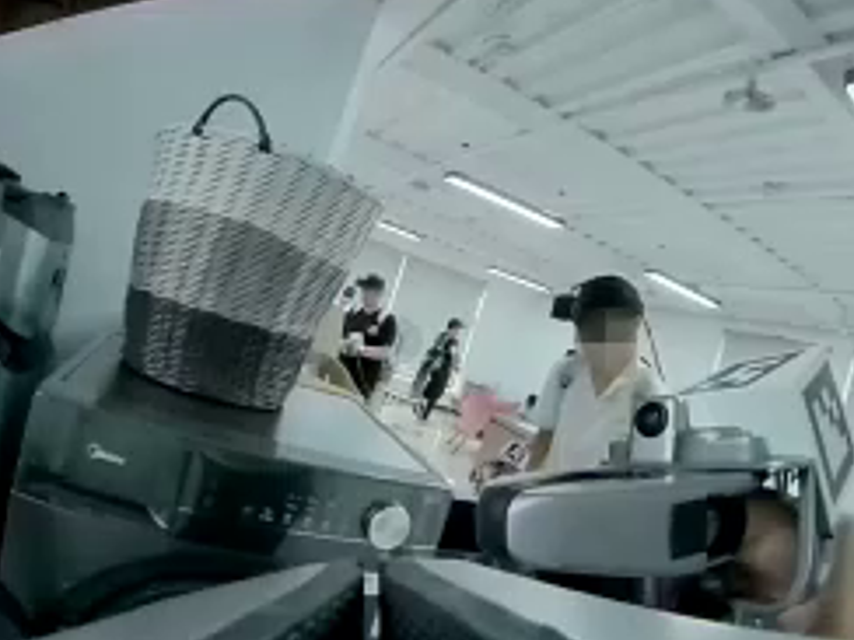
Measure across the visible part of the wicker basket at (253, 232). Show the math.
Physical size: about 33.5 cm
Edges: (145, 212), (327, 303)
Size in pixels = sqrt((327 - 145)^2 + (303 - 212)^2) = 203 px
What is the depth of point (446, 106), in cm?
342.4
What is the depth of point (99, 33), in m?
1.67
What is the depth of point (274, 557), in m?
0.65
